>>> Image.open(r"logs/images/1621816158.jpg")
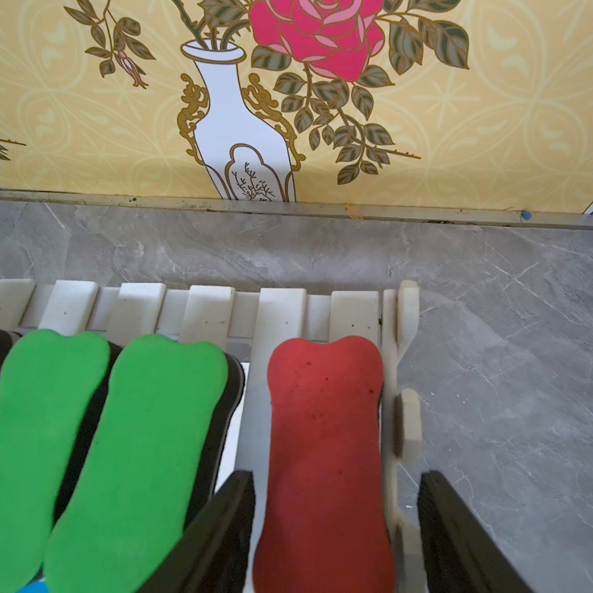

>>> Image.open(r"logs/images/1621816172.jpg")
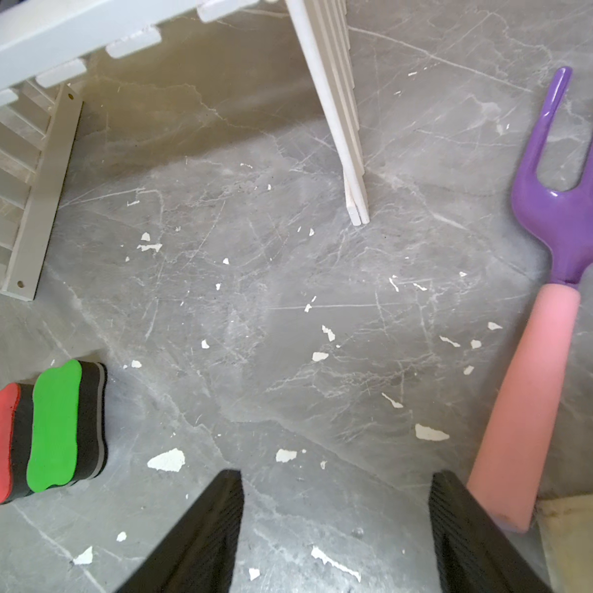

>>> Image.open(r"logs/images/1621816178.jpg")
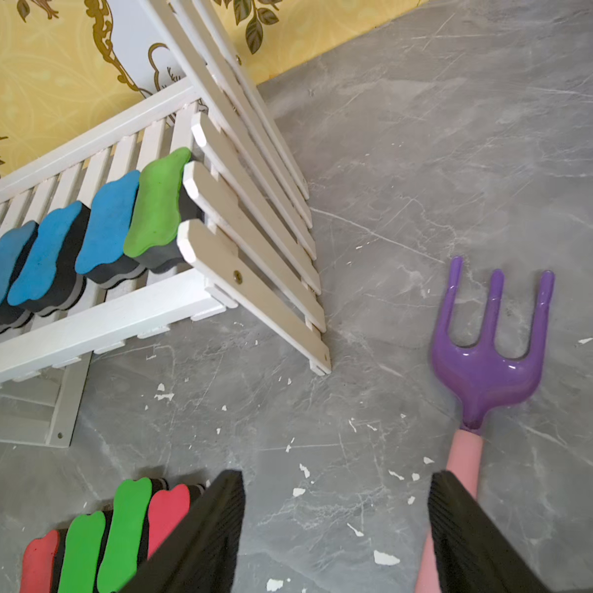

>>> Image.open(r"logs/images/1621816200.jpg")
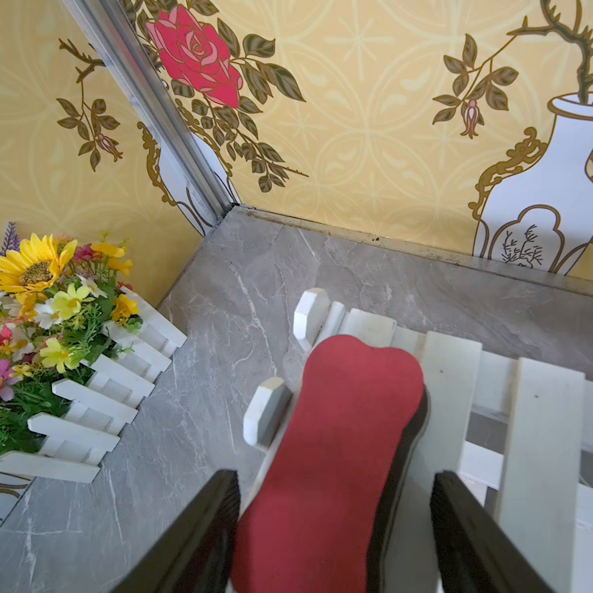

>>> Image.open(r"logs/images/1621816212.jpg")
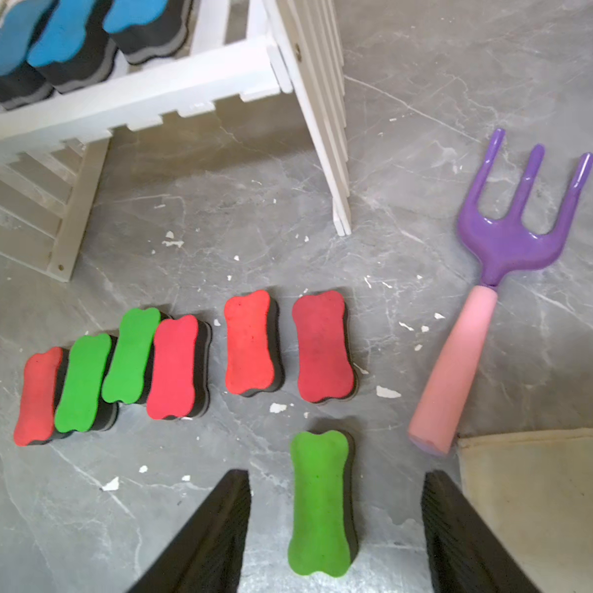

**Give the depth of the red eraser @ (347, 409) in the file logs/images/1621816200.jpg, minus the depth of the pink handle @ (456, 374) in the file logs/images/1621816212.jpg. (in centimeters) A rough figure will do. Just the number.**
-10

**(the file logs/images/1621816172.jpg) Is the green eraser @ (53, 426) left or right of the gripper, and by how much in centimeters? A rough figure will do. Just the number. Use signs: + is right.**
-18

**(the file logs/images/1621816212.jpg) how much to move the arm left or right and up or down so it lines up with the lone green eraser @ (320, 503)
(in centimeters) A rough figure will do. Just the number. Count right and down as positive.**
[-1, 10]

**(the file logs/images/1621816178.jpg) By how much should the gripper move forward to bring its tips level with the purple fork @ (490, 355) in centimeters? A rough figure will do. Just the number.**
13

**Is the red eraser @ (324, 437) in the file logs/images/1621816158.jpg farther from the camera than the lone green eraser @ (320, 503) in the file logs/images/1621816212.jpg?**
No.

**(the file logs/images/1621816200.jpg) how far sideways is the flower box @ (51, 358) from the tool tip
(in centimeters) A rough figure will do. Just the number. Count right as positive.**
-27

